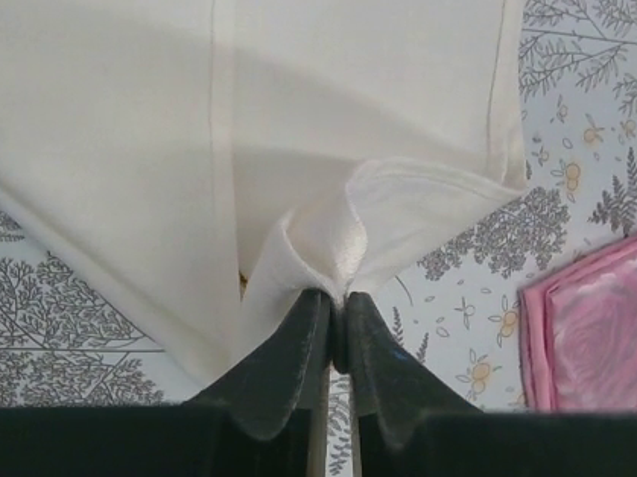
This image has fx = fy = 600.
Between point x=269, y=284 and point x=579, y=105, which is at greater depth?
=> Point x=579, y=105.
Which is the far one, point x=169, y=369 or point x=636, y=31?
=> Point x=636, y=31.
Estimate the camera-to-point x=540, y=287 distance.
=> Approximately 34.8 centimeters.
